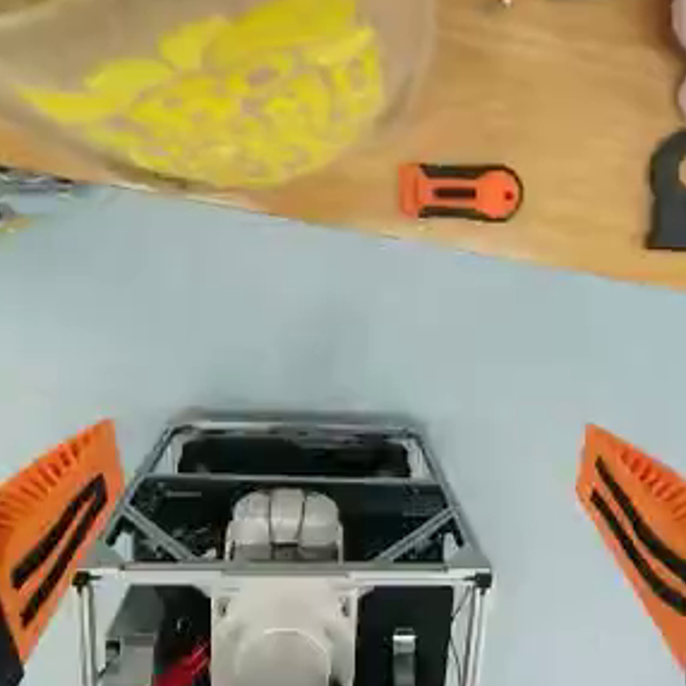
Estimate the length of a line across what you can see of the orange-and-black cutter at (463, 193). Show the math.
Physical size: about 10.6 cm
Opposite edges: (399, 193), (521, 193)
Size in pixels = 521 - 399 = 122 px
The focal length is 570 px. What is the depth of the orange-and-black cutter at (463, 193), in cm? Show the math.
Depth = focal length * physical size / size in pixels = 570 * 10.6 / 122 = 49.5 cm
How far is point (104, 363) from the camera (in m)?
1.25
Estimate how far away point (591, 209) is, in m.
0.52
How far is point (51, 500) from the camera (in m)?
0.14
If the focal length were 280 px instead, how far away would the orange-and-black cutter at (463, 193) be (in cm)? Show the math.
Depth = focal length * physical size / size in pixels = 280 * 10.6 / 122 = 24.3 cm
